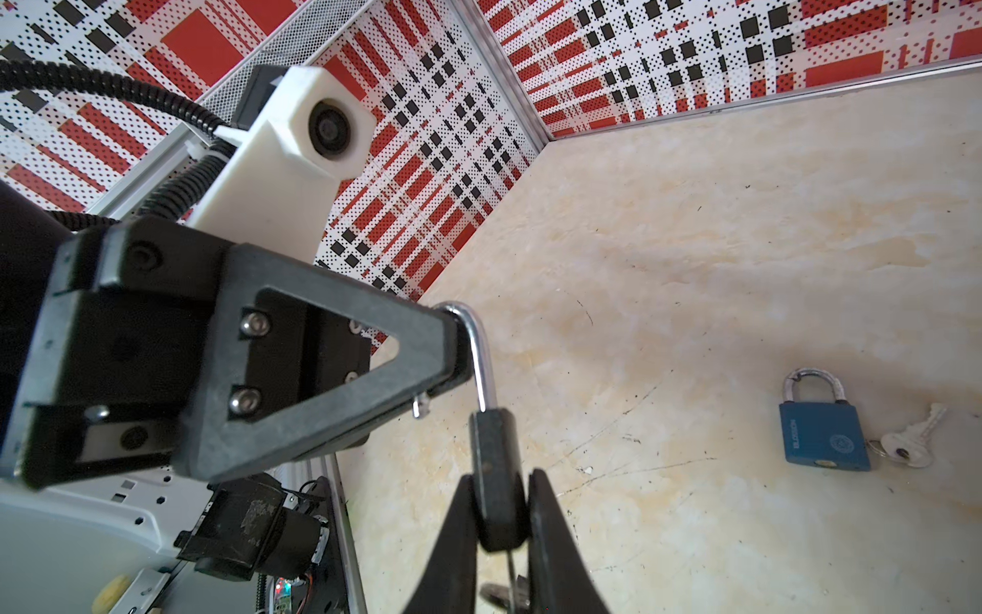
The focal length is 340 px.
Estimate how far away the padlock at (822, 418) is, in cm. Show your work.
Physical size ≈ 6.4 cm
Edges: (816, 368), (828, 468)
Size in the image = sqrt((828 - 816)^2 + (468 - 368)^2) = 101 px
Depth = focal length * physical size / size in the image = 340 * 6.4 / 101 = 21.5 cm
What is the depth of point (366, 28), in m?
0.608
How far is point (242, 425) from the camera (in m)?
0.096
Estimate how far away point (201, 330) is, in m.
0.107
